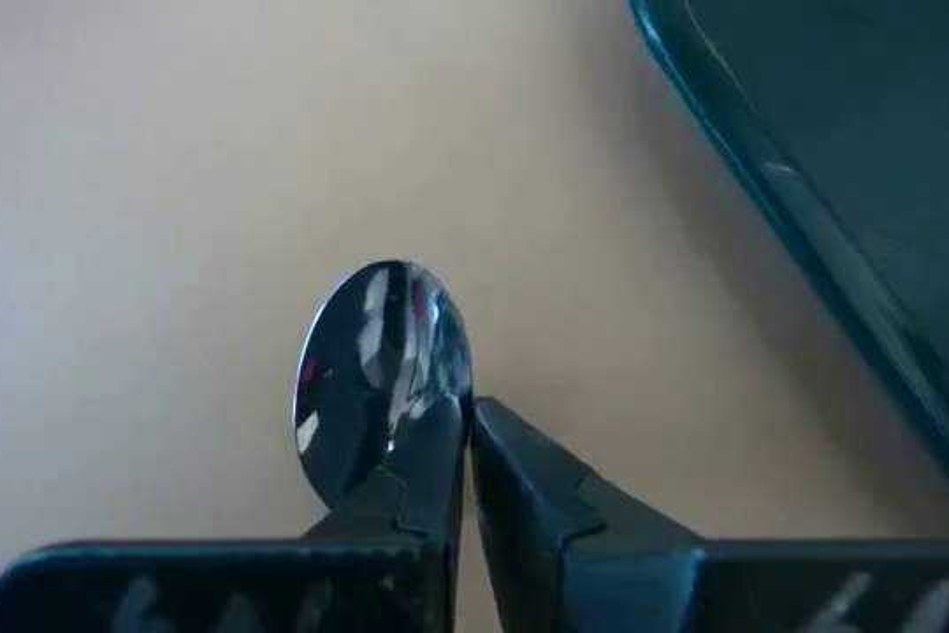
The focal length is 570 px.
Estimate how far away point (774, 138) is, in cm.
11.5
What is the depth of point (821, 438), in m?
0.117
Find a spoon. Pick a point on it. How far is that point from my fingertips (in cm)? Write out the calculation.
Where the fingertips would meet: at (467, 422), depth ≈ 11.0 cm
Spoon: at (383, 359), depth ≈ 10.7 cm
Forward = object depth − fingertip depth = 10.7 − 11.0 = -0.3 cm
Right of the fingertips ≈ -1.6 cm
Down from the fingertips ≈ -1.2 cm
Total distance = √(forward² + right² + down²) = √((-0.3)² + (-1.6)² + (-1.2)²) = 2.0 cm
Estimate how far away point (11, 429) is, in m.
0.123
